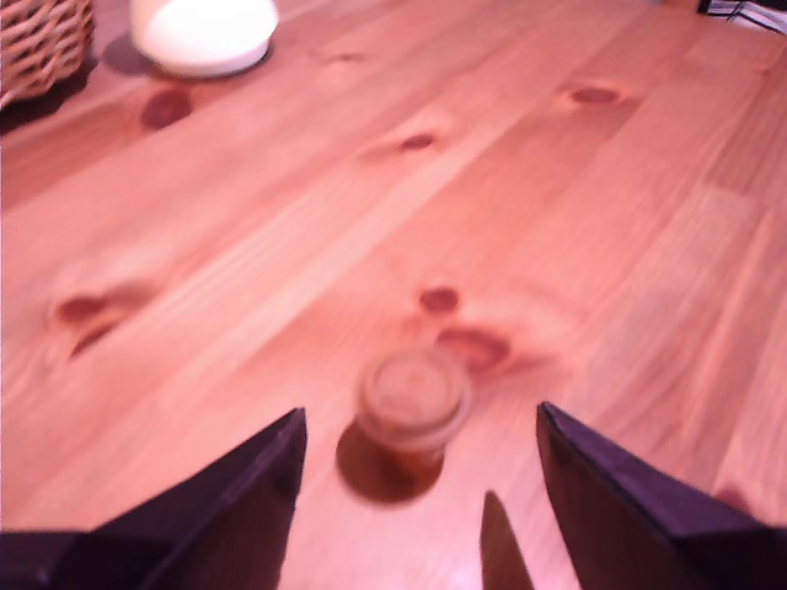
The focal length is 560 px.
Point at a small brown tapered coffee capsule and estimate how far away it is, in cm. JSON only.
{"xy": [413, 392], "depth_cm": 14.5}
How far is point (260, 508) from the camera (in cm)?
10.3
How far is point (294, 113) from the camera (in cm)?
30.3
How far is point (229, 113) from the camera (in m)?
0.303
